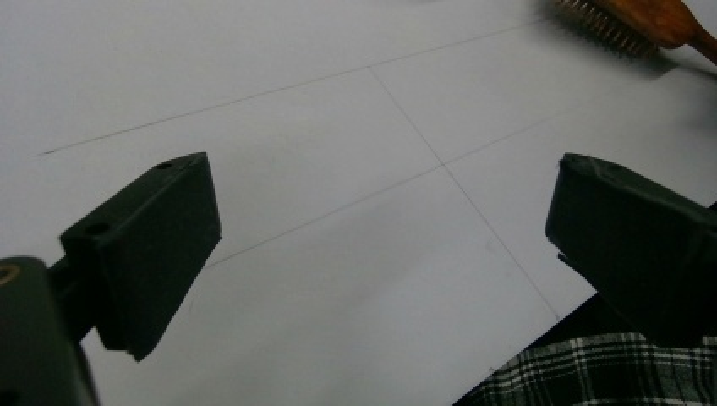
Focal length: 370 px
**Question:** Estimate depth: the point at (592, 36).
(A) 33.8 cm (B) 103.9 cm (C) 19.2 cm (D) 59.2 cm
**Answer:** A

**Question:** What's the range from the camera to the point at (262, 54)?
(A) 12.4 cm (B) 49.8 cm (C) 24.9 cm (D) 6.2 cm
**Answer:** C

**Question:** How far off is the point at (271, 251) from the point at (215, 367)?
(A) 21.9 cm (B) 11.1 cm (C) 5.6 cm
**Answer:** C

